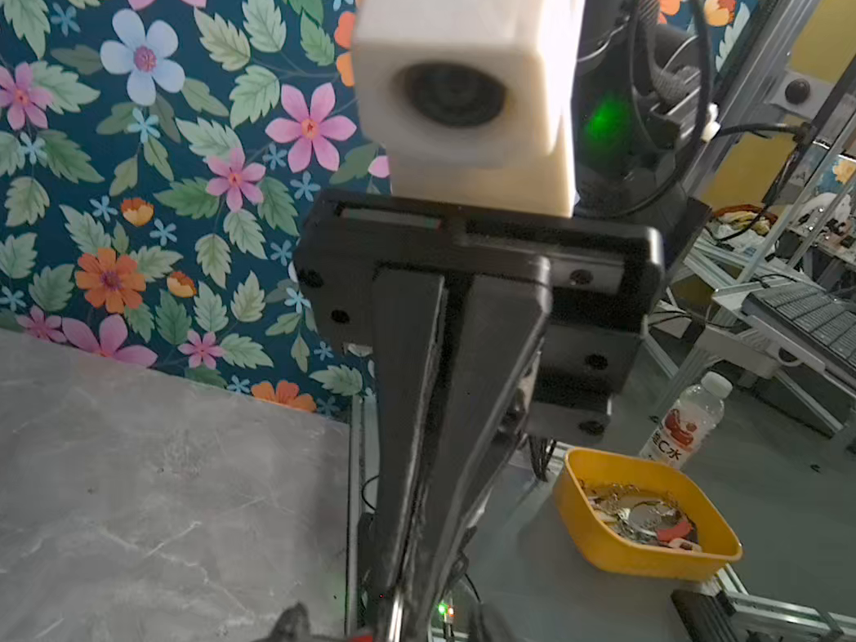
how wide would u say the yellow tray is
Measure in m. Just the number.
0.263
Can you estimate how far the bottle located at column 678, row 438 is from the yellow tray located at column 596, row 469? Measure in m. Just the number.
0.173
